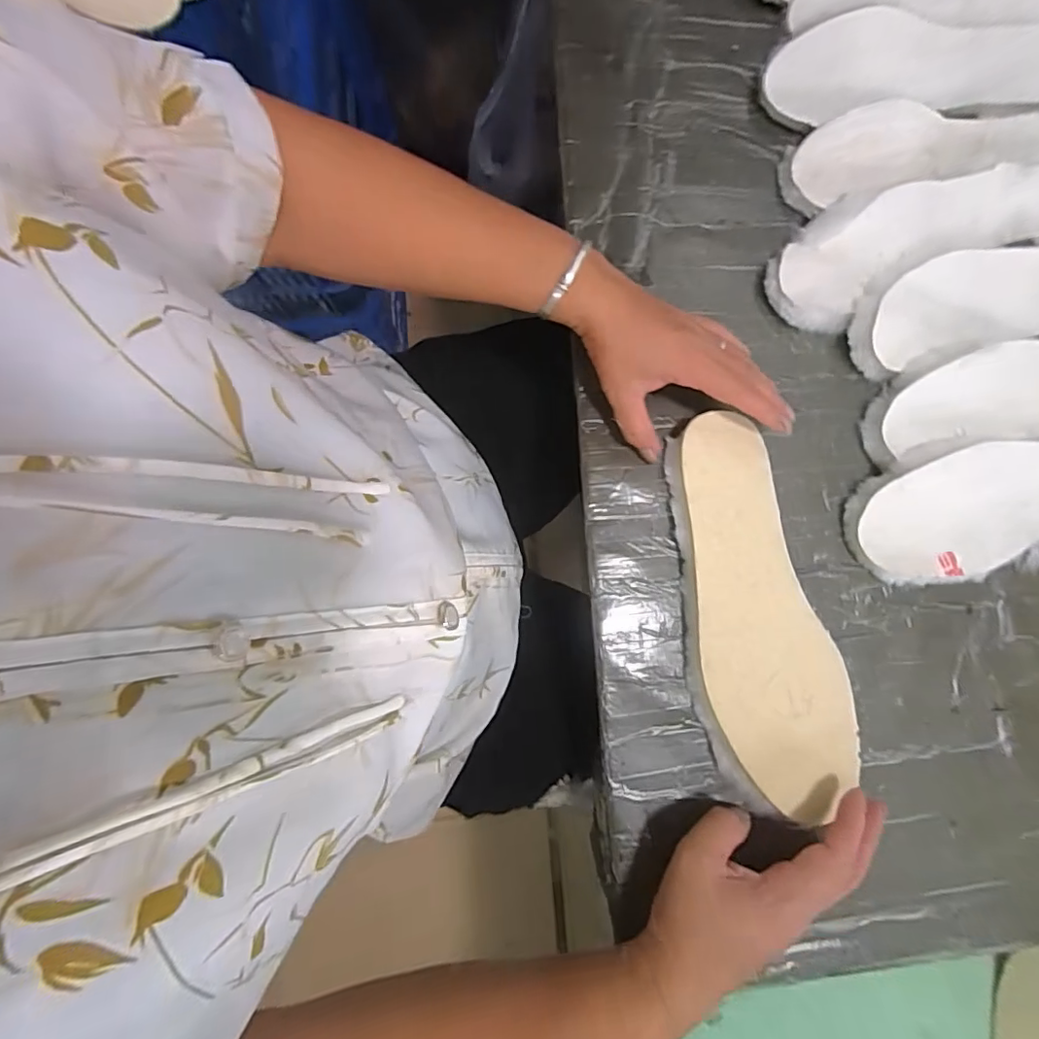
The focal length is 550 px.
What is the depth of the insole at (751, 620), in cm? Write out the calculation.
Edges: (680, 432), (820, 828)
True size: about 28.6 cm
Size in pixels = sqrt((820 - 680)^2 + (828 - 432)^2) = 420 px
Distance from the camera = focal length * true size / size in pixels = 550 * 28.6 / 420 = 37.5 cm
